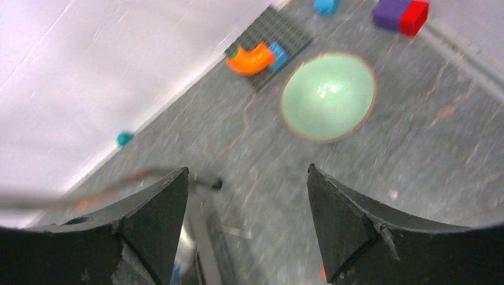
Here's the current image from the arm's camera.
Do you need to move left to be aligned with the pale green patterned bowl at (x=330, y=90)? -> No.
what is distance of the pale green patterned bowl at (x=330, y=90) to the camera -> About 13.6 in.
